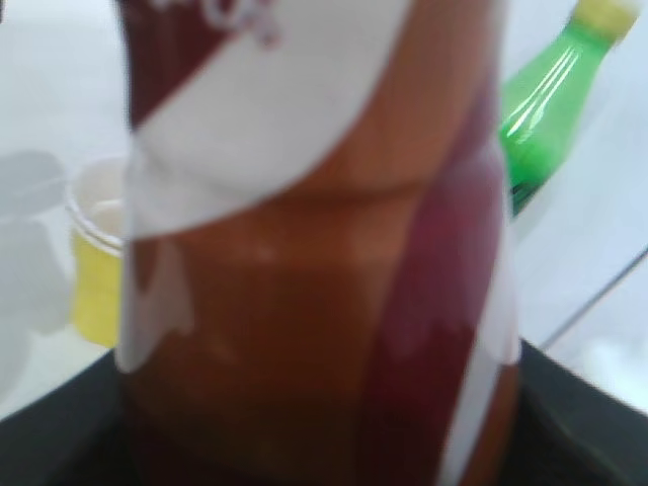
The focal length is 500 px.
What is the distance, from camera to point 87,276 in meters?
0.19

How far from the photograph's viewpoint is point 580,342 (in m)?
0.23

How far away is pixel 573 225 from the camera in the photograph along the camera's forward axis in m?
0.29

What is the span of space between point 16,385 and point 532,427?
0.18 meters

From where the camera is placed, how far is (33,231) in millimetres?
236

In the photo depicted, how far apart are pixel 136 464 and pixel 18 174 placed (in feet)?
0.80

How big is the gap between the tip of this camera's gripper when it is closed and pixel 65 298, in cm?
13.9

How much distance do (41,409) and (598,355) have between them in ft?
0.75

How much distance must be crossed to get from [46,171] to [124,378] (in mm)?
231

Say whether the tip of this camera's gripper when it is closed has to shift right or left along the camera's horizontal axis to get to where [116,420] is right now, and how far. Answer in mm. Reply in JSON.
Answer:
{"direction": "left", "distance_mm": 28}

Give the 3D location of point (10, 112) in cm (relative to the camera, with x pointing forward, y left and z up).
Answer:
(31.5, 19.9, 7.0)

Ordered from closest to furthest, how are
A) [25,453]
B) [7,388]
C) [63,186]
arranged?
1. [25,453]
2. [7,388]
3. [63,186]

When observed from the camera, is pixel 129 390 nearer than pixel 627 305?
Yes

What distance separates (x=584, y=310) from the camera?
24.8 cm

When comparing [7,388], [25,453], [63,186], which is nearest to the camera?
[25,453]

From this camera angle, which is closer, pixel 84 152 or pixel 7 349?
pixel 7 349

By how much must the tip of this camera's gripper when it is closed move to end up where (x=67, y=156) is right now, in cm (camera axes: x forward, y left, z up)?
(16.4, 14.6, 6.4)

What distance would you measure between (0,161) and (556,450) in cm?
30.4

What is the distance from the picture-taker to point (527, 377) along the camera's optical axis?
80mm

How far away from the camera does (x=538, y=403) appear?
7.3cm

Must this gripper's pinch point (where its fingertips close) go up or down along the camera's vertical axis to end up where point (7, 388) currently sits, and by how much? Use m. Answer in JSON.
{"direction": "down", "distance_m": 0.032}

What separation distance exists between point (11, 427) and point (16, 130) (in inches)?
11.27

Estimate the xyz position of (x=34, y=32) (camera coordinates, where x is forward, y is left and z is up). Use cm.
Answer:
(41.3, 24.0, 15.8)

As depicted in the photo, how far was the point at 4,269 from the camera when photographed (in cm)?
21.7

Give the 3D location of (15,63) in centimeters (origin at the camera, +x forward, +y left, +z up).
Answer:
(37.0, 22.9, 11.9)

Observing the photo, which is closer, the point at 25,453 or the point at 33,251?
the point at 25,453

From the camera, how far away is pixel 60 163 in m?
0.28
